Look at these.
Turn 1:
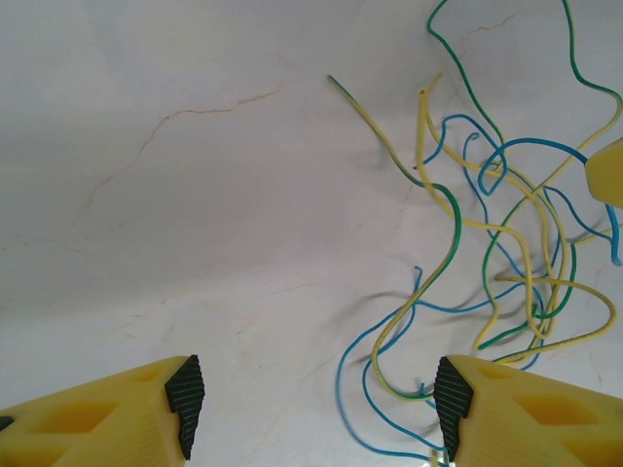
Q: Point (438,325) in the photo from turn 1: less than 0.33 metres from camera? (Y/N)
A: Y.
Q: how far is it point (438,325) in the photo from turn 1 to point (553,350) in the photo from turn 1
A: 0.091 metres.
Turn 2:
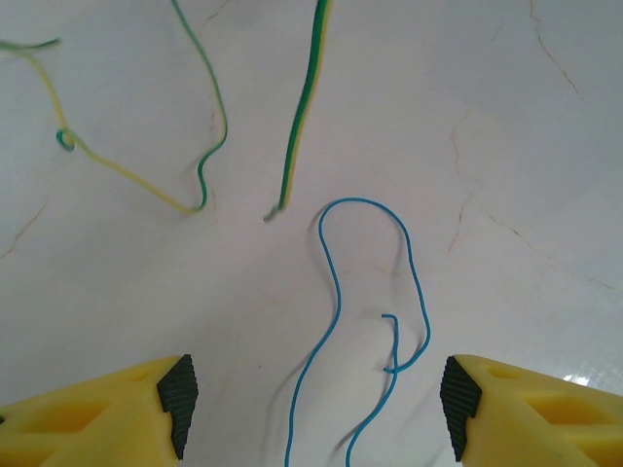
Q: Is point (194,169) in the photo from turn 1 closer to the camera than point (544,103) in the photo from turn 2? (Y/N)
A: Y.
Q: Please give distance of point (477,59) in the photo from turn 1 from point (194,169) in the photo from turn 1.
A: 0.233 metres.
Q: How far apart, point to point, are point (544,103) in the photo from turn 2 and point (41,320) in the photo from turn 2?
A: 0.351 metres.
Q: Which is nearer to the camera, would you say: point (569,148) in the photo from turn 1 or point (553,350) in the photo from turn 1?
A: Point (553,350) in the photo from turn 1.
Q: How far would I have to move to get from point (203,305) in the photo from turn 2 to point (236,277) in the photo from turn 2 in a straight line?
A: 0.023 metres.
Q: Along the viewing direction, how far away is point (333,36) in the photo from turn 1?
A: 0.263 metres.
